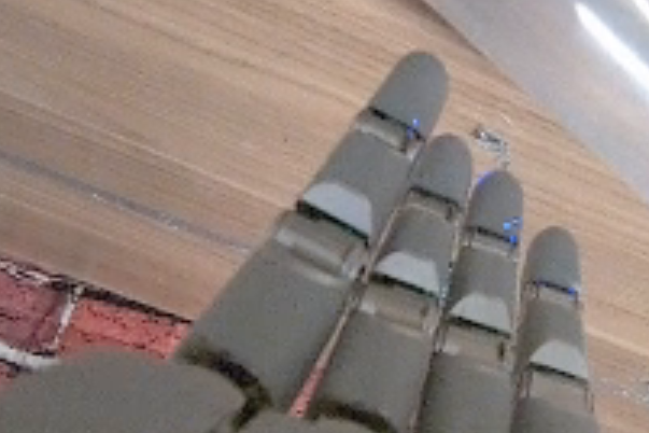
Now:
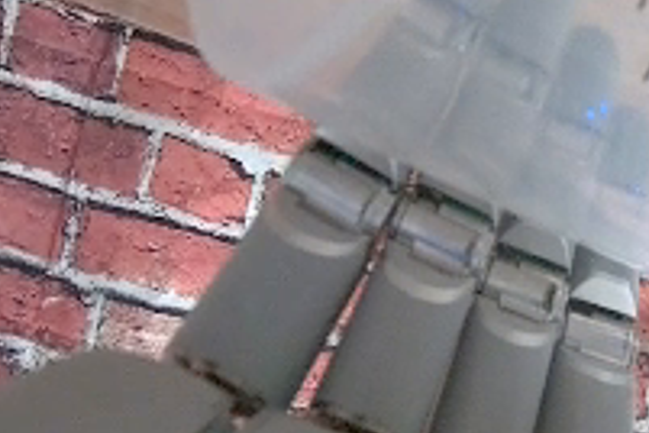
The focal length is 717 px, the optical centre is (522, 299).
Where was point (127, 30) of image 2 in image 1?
[77, 289]
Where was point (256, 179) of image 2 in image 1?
hidden
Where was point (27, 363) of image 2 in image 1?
out of view
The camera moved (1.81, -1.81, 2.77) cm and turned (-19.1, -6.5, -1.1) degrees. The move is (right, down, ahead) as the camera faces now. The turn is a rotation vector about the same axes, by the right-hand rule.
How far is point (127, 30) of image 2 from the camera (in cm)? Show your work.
Match in image 1: (77, 289)
Lens distortion: small, but non-square pixels can throw off triangulation
Depth ≈ 63.4 cm
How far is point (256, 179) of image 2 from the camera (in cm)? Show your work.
Match in image 1: hidden, so can't triangulate
Depth ≈ 64.8 cm
